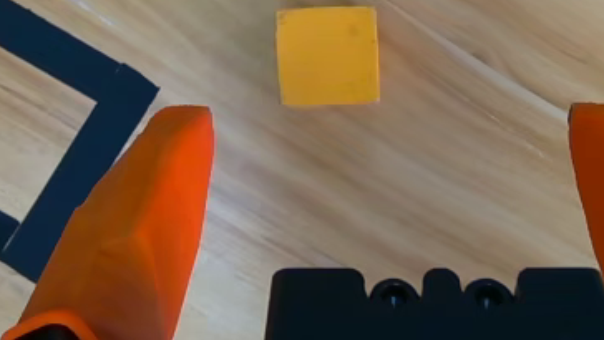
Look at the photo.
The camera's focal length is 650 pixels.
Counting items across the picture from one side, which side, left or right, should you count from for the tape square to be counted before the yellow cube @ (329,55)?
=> left
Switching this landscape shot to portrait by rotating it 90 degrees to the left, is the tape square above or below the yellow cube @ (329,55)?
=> below
